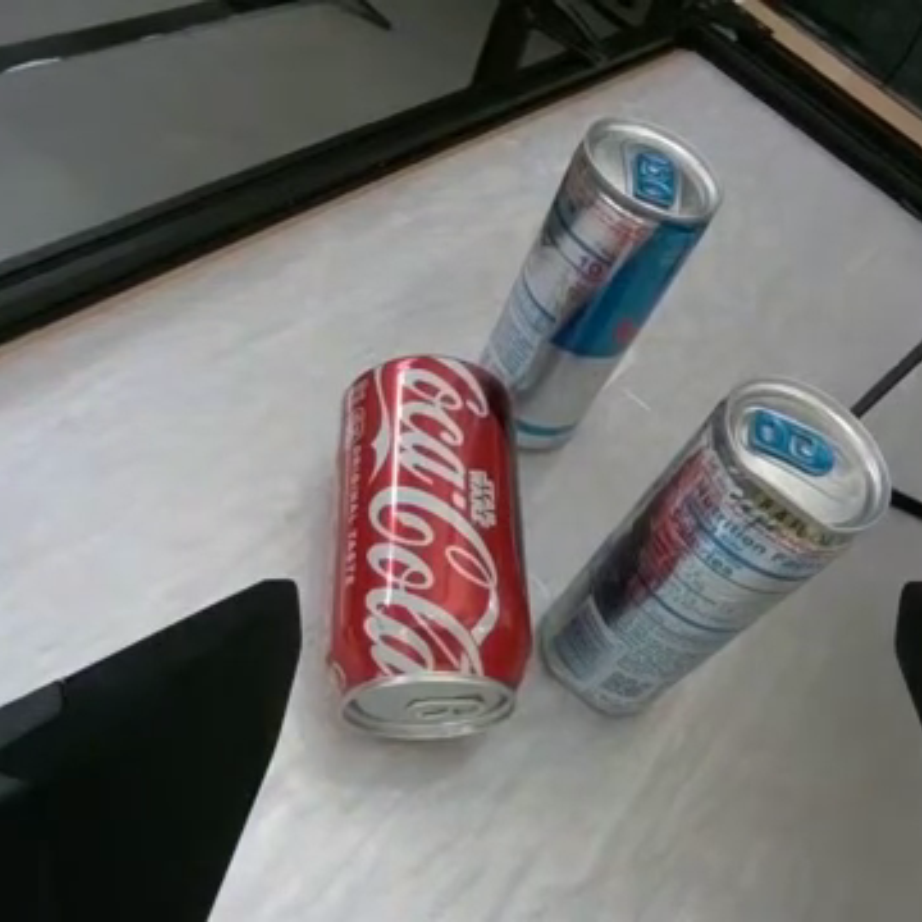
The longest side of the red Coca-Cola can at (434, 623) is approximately 126 millimeters.
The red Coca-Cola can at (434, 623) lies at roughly 236 millimeters from the camera.
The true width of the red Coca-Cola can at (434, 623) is 57 millimeters.
